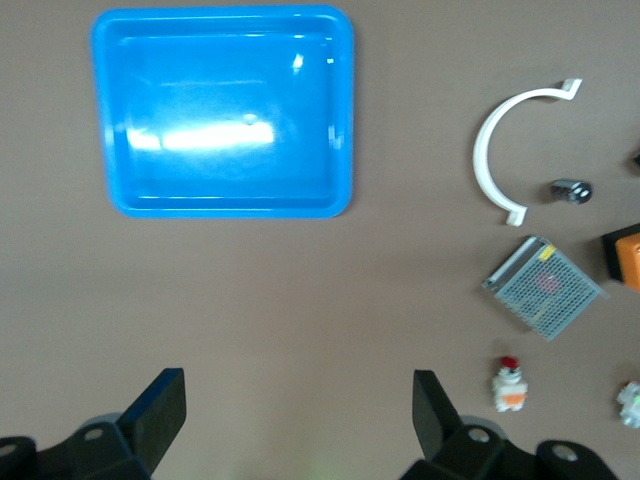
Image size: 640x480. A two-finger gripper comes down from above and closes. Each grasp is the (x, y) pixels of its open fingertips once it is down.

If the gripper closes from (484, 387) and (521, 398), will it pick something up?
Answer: Yes

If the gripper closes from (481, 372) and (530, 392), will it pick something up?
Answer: Yes

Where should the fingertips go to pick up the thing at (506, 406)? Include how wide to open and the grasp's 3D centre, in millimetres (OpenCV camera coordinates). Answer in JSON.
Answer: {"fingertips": [[485, 380], [527, 381]], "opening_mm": 65, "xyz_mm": [285, 212, 598]}

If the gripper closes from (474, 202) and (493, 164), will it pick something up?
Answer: Yes

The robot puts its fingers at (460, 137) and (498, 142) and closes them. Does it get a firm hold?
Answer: Yes

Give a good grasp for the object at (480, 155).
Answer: [[469, 132], [492, 139]]

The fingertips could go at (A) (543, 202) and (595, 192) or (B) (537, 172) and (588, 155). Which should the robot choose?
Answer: A

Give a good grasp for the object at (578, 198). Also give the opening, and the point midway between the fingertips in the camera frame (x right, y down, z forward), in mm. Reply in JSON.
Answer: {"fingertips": [[563, 209], [573, 172]], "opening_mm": 50, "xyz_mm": [332, -72, 520]}

